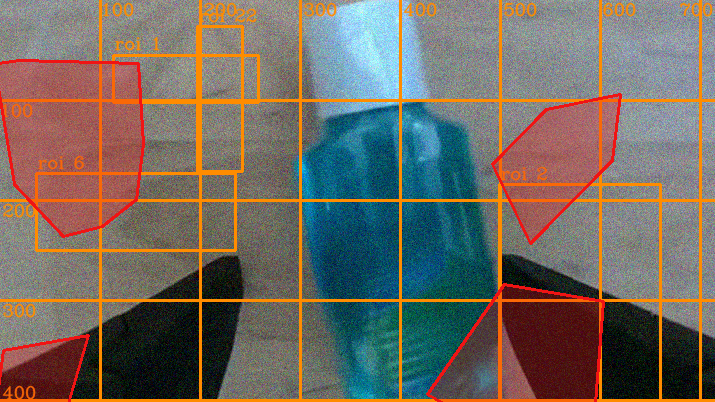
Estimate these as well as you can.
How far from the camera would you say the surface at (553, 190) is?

119 mm

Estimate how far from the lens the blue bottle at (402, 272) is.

92 mm

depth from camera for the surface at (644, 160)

121 mm

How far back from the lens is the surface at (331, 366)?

120 mm

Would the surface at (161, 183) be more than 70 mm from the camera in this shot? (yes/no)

yes

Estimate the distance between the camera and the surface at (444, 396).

95 mm

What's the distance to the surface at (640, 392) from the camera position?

69 mm

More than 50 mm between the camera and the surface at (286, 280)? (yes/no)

yes

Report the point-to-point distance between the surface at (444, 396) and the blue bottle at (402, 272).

27 mm

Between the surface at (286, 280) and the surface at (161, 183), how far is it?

38 mm

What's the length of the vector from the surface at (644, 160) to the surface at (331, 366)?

93 mm

